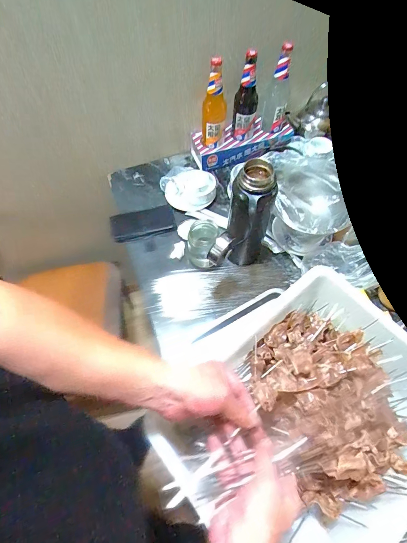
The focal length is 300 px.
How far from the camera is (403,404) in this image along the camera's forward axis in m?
0.470

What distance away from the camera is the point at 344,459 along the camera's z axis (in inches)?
15.00

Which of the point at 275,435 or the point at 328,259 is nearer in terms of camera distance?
the point at 275,435

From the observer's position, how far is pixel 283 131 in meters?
0.861

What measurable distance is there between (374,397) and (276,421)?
0.484 ft

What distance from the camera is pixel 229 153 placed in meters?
0.852

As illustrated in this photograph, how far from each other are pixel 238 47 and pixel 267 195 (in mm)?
382

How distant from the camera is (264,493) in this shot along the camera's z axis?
1.054ft

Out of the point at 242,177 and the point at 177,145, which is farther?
the point at 177,145

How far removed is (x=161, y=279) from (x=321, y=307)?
375mm

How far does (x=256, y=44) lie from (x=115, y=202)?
0.512m

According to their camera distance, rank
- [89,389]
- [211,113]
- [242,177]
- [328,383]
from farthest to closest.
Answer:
[211,113] → [242,177] → [328,383] → [89,389]

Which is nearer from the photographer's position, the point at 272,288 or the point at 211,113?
the point at 272,288

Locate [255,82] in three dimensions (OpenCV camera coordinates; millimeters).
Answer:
(130, -470, 749)

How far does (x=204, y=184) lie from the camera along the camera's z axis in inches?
30.69

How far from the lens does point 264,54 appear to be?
27.55 inches

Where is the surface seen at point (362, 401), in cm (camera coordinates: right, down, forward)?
(22.4, 18.3, 42.5)

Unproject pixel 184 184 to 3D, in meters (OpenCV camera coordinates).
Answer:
(-0.049, -0.232, 0.799)

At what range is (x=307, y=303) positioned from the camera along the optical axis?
1.865 feet

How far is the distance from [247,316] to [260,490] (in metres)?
0.369

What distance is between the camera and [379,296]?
2.263 feet

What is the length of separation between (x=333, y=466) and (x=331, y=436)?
0.037 meters

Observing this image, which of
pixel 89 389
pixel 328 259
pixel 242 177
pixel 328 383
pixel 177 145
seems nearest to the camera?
pixel 89 389
